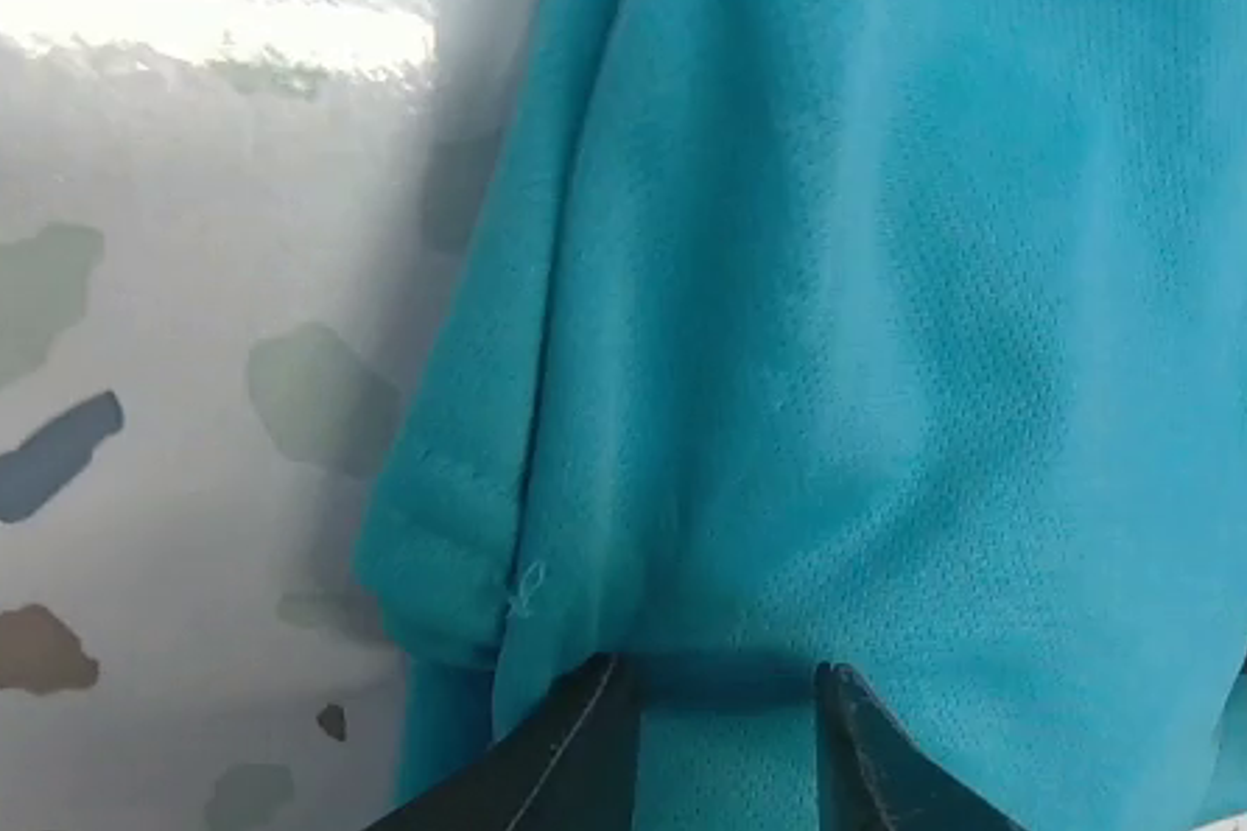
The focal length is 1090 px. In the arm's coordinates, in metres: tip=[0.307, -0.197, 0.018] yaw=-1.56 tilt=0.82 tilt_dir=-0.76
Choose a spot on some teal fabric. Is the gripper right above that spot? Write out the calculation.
Teal fabric: pixel (1002, 214)
Where the gripper would land: (721, 684)
Offset right in the picture ≈ 0.037 m
Offset up in the picture ≈ 0.062 m
Picture right, in the arm's axes = (cos(yaw), sin(yaw)) = (cos(-1.56), sin(-1.56)) = (0.011, -1.000)
Picture up, in the arm's axes = (-sin(yaw), cos(yaw)) = (1.000, 0.011)
Move = offset right * picture right + offset up * picture up = 0.037 * (0.011, -1.000) + 0.062 * (1.000, 0.011) = (0.062, -0.036) m
New position = tip + move = (0.307, -0.197) + (0.062, -0.036) = (0.369, -0.233) m
Length of the move = sqrt(0.062^2 + (-0.036)^2) = 0.072 m
Lined up (within 0.02 m)? 0.072 >= 0.02, so no
